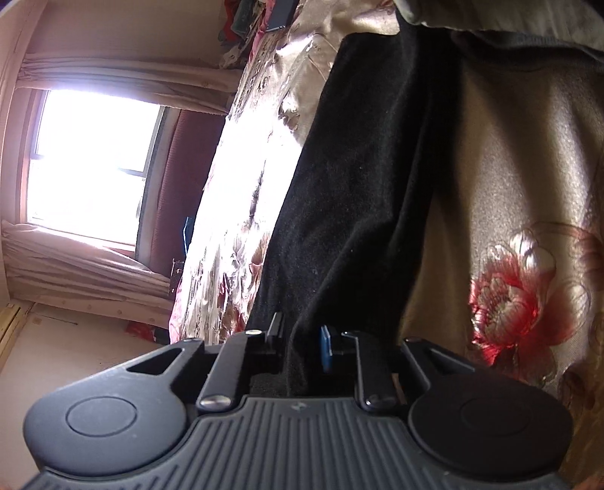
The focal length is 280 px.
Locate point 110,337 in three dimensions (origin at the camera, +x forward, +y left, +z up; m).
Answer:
(2.133, 1.755, -0.788)

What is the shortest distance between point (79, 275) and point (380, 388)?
8.984 ft

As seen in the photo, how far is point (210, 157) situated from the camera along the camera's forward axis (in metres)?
1.896

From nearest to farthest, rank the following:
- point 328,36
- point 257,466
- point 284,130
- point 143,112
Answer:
point 257,466
point 328,36
point 284,130
point 143,112

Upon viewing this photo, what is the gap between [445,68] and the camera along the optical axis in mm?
109

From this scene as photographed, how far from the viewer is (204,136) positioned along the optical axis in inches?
71.91

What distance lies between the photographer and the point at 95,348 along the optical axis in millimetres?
1941

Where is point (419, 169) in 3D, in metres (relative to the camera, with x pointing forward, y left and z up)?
(0.112, -0.055, 0.037)

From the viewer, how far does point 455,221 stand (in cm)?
11.1

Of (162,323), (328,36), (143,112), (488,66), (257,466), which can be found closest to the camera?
(257,466)

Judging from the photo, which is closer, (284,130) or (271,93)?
(284,130)

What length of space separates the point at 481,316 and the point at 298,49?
0.410 meters

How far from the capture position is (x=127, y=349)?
2.130 meters

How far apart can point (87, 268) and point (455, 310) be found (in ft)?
8.735

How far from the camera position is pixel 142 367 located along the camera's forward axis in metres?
0.066

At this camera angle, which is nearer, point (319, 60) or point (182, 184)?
point (319, 60)

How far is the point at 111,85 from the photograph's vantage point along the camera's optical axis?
1429mm

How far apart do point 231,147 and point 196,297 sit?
0.440 m

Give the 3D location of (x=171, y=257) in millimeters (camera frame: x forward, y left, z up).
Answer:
(2115, 1013, -29)

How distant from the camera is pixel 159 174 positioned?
1.961m

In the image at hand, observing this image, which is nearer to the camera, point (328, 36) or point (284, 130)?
point (328, 36)

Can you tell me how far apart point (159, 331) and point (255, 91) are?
2.386 m

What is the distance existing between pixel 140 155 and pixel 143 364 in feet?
8.184
